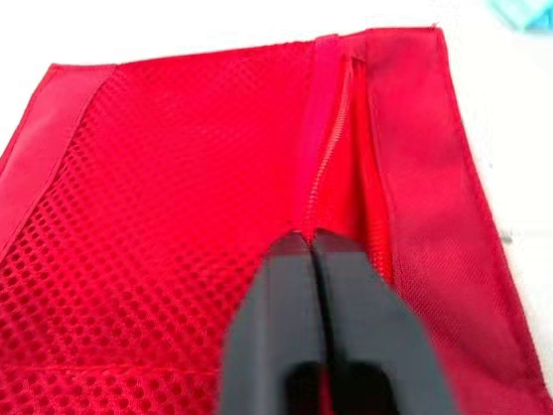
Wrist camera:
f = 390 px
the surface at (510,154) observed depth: 135 millimetres
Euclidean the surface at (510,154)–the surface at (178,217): 117 millimetres
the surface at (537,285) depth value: 112 millimetres
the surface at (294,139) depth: 141 millimetres
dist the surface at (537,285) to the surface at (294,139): 88 millimetres
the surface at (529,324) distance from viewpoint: 100 millimetres
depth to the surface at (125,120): 164 millimetres
